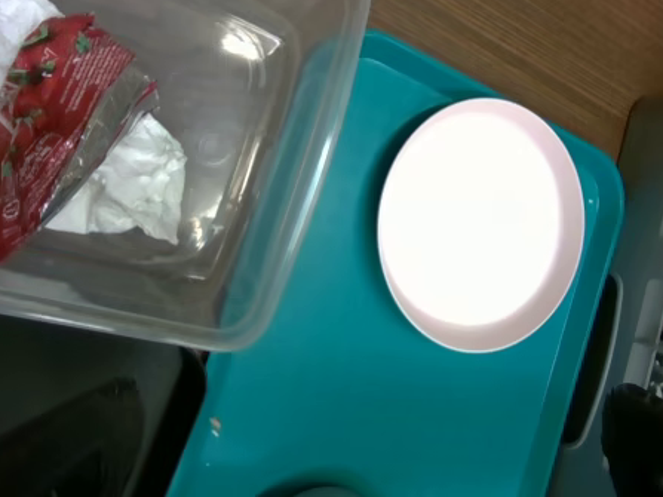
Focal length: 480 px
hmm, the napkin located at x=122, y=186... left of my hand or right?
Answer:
left
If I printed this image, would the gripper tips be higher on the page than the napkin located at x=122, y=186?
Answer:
no
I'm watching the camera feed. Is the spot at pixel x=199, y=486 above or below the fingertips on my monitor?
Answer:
below
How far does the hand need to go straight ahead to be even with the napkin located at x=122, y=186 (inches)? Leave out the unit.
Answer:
6.1
